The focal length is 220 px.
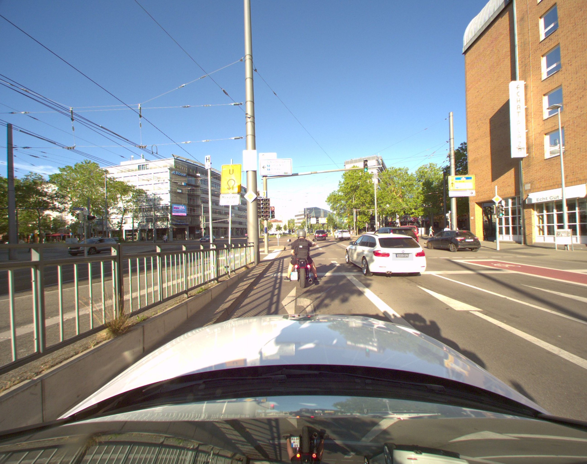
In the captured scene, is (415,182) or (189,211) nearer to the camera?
(415,182)

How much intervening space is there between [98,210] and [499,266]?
72.2m

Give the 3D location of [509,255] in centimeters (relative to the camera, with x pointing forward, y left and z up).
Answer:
(1263, -1218, -138)

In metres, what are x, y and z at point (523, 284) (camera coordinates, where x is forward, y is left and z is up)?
(6.02, -6.18, -1.44)

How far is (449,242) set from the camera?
15.6 m

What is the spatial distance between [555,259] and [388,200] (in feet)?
172

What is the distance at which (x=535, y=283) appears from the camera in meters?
6.12

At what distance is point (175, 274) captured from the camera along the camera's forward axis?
3.57 m

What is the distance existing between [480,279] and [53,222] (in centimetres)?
10719

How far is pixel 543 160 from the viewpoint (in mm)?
15606

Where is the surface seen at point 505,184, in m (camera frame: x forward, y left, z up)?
(18.71, -17.68, 3.89)

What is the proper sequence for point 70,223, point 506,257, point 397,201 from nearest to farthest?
point 506,257 → point 397,201 → point 70,223

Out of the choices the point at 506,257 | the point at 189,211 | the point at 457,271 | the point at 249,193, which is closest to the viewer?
the point at 457,271

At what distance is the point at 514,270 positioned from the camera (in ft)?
26.3

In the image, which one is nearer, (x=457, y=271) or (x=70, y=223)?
(x=457, y=271)

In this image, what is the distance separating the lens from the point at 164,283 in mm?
3227

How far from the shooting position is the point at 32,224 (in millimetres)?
74714

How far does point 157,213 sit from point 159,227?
421 centimetres

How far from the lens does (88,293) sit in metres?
4.34

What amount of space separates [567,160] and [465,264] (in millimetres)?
12824

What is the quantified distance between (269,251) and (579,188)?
20027mm

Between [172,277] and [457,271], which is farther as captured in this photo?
[457,271]

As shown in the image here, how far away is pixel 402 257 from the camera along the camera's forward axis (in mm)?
6375
